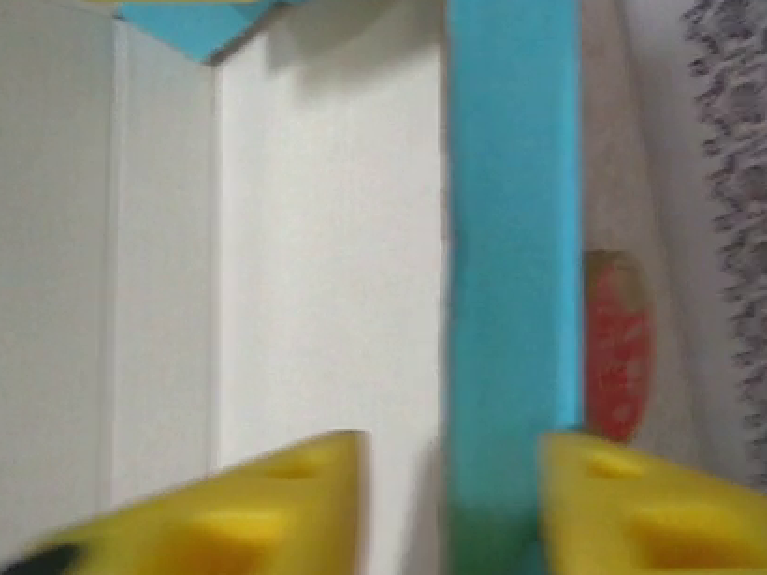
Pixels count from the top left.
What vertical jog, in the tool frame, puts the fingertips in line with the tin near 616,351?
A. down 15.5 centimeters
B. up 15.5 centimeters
A
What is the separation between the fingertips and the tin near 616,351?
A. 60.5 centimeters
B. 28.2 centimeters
B
